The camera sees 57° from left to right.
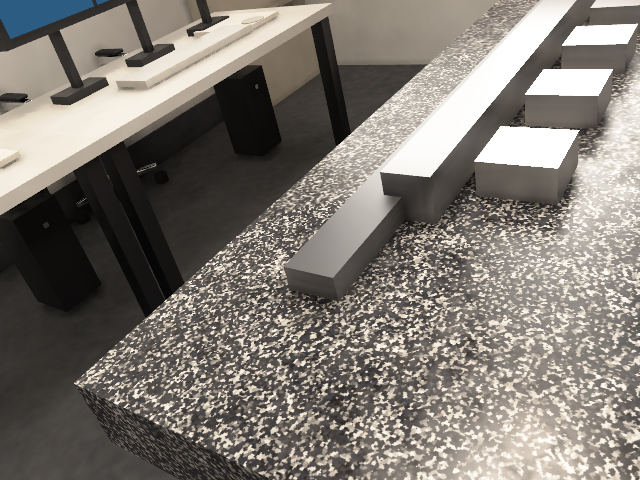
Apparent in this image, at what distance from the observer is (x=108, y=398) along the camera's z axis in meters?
0.706

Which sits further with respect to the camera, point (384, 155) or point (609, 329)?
point (384, 155)

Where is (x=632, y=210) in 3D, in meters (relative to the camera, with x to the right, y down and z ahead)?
(0.426, -0.040, 0.795)

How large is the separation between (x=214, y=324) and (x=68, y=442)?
4.080 feet

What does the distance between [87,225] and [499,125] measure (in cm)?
239.2

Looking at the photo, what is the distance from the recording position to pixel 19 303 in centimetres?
244.5

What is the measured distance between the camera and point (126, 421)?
71.4 centimetres

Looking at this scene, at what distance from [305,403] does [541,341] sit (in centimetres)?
26.7

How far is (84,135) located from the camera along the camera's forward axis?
1736 mm

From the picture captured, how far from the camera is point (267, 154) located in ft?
10.398

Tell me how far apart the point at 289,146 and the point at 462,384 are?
2686 mm

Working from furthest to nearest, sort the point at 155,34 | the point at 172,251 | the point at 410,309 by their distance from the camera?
the point at 155,34
the point at 172,251
the point at 410,309

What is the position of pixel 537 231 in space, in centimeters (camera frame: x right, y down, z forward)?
(29.8, -1.2, 80.1)

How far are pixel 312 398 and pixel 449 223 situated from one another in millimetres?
357

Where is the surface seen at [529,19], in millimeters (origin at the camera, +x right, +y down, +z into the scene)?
(471, -496, 1313)

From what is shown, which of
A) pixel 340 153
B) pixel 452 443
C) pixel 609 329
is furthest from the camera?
pixel 340 153

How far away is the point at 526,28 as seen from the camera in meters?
1.266

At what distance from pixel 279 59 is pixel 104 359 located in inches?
128.25

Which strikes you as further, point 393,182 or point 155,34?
point 155,34

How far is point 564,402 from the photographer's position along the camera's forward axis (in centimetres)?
56.9

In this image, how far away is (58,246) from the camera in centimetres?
220.9

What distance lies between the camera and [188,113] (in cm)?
348.9

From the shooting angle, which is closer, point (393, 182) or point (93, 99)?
point (393, 182)
